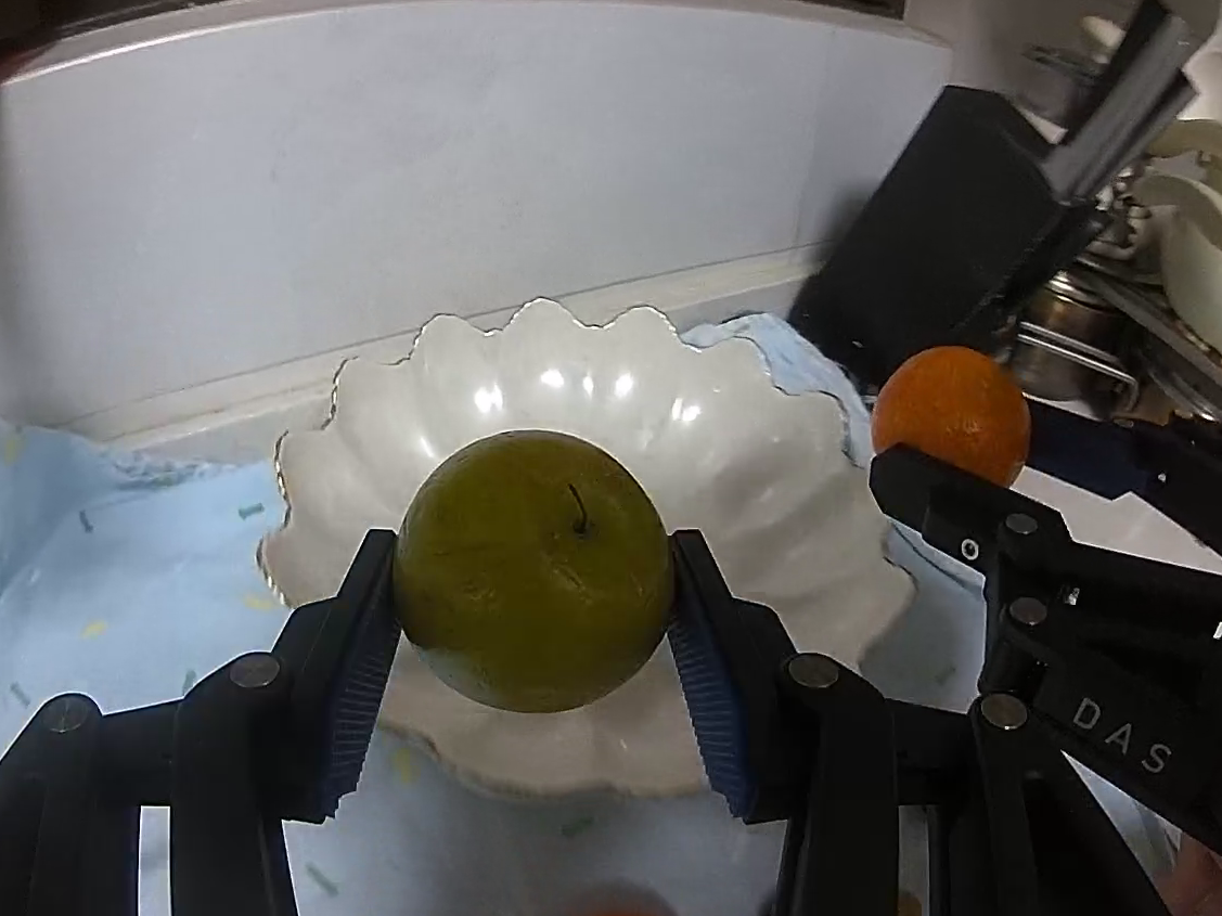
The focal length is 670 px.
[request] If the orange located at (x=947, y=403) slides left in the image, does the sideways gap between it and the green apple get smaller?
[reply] yes
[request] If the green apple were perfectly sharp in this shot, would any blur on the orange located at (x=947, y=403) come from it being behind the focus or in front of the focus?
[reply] behind the focus
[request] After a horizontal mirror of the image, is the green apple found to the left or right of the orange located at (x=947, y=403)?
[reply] right
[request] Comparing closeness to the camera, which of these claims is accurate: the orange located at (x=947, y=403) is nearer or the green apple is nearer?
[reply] the green apple is nearer
